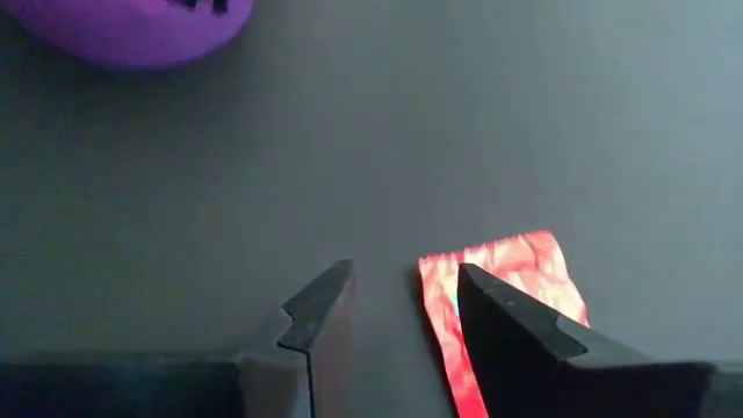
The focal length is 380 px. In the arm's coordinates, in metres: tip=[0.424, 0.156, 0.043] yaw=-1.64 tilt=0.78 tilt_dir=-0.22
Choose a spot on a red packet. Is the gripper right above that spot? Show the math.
Red packet: pixel (523, 259)
Where the gripper would land: (384, 303)
Gap right in the image ≈ 0.063 m
Gap up in the image ≈ 0.021 m
Image right, in the arm's axes = (cos(yaw), sin(yaw)) = (cos(-1.64), sin(-1.64)) = (-0.069, -0.998)
Image up, in the arm's axes = (-sin(yaw), cos(yaw)) = (0.998, -0.069)
Move = gap right × image right + gap up × image up = 0.063 × (-0.069, -0.998) + 0.021 × (0.998, -0.069) = (0.017, -0.064) m
Target = tip + move = (0.424, 0.156) + (0.017, -0.064) = (0.441, 0.092) m
Distance to move = √(0.017² + (-0.064)²) = 0.066 m
Lined up (within 0.02 m)? 0.066 ≥ 0.02, so no
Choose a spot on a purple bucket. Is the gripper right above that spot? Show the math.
Purple bucket: pixel (124, 34)
Where the gripper would land: (384, 303)
Gap right in the image ≈ -0.112 m
Gap up in the image ≈ 0.102 m
Image right, in the arm's axes = (cos(yaw), sin(yaw)) = (cos(-1.64), sin(-1.64)) = (-0.069, -0.998)
Image up, in the arm's axes = (-sin(yaw), cos(yaw)) = (0.998, -0.069)
Move = gap right × image right + gap up × image up = -0.112 × (-0.069, -0.998) + 0.102 × (0.998, -0.069) = (0.110, 0.105) m
Target = tip + move = (0.424, 0.156) + (0.110, 0.105) = (0.534, 0.261) m
Distance to move = √(0.110² + 0.105²) = 0.152 m
Lined up (within 0.02 m)? 0.152 ≥ 0.02, so no
